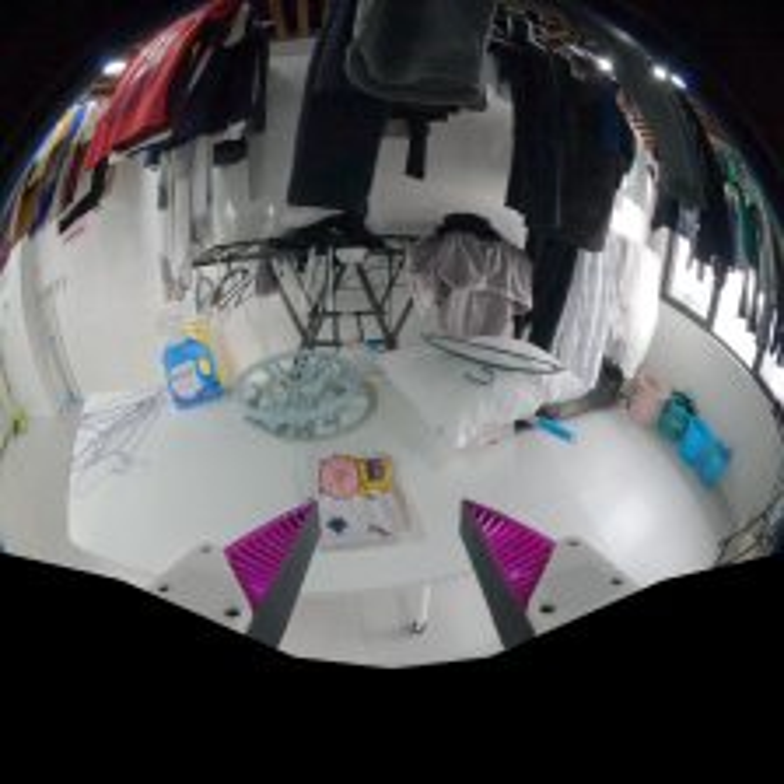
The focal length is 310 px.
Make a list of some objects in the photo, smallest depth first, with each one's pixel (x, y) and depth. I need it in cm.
blue detergent bottle: [190, 369]; 67.7 cm
wire clothes hanger: [540, 365]; 72.2 cm
black metal drying rack: [236, 281]; 116.5 cm
gray shirt: [477, 285]; 119.6 cm
black pants: [554, 260]; 124.1 cm
pink bucket: [652, 393]; 189.0 cm

